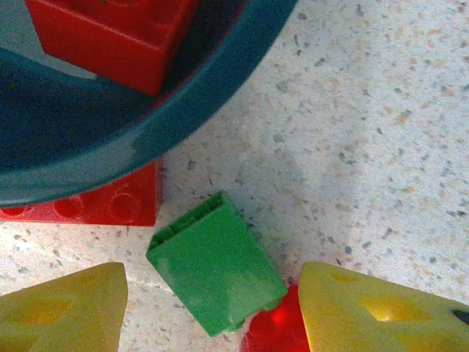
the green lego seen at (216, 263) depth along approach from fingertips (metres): 0.009
